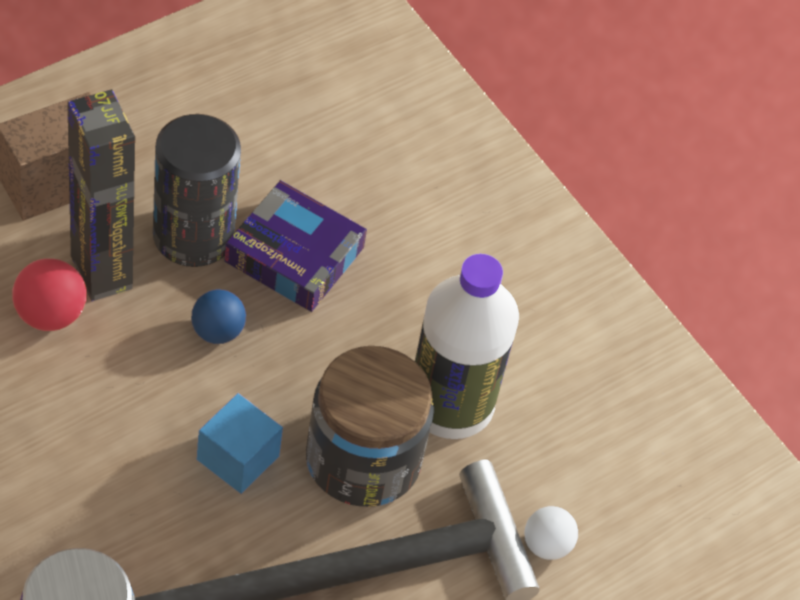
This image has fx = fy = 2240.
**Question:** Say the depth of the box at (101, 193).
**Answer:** 1.66 meters.

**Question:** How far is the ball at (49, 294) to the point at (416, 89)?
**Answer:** 0.40 meters.

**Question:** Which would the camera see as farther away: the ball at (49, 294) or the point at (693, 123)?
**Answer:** The point at (693, 123).

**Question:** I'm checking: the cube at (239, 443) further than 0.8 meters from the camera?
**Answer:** Yes.

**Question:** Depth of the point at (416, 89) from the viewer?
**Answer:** 1.94 meters.

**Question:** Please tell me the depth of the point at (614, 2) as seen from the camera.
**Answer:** 2.97 meters.

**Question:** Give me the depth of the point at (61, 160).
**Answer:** 1.78 meters.

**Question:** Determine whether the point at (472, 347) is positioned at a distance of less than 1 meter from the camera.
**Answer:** No.

